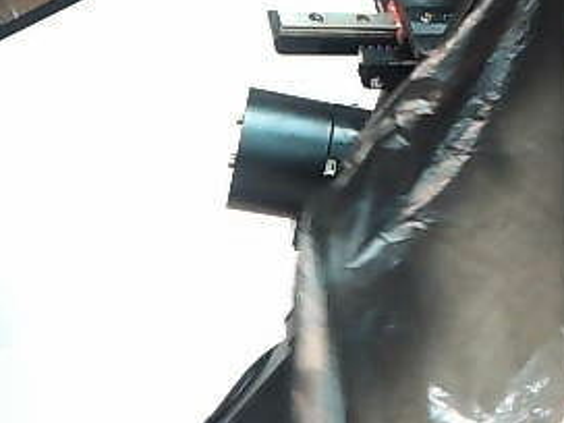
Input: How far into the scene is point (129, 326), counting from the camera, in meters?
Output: Along the camera's viewing axis, point (129, 326) is 1.207 m out.
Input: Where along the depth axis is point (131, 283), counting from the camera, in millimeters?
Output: Point (131, 283) lies at roughly 1191 mm from the camera.
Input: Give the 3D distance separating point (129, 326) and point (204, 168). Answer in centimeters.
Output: Point (129, 326) and point (204, 168) sit about 22.9 cm from each other.
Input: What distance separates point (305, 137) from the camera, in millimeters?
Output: Looking through the camera, point (305, 137) is about 438 mm away.
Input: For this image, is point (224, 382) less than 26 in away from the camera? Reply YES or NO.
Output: NO
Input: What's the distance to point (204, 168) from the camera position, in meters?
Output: The camera sees point (204, 168) at a depth of 1.112 m.
